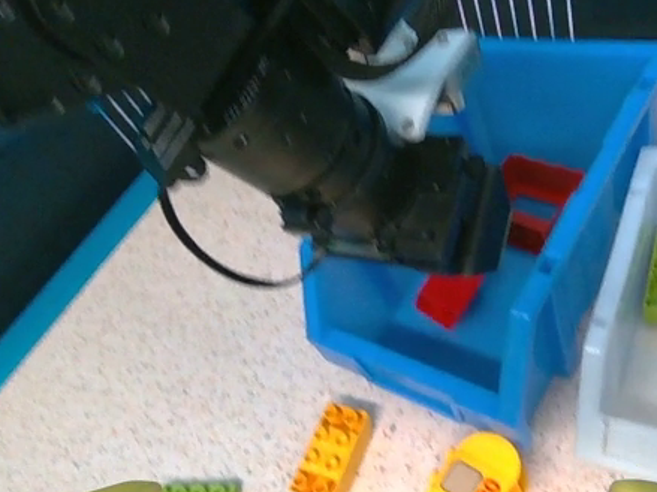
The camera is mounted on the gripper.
Roughly how far is the spot at pixel [340, 437] from the spot at pixel [127, 71] in the actual scene (cm)? Leave out the unit.
27.1

Need to know if the spot at pixel [127, 71] is further from the camera than the spot at pixel [340, 437].
no

depth of the spot at pixel [650, 335]
Answer in cm. Leave out the unit.
34.4

Do you think the spot at pixel [259, 293] or the spot at pixel [633, 382] is closer to the camera?
spot at pixel [633, 382]

Checking: how far is the spot at pixel [452, 130] from my camera right now (cm)? Leave out the unit.
44.8

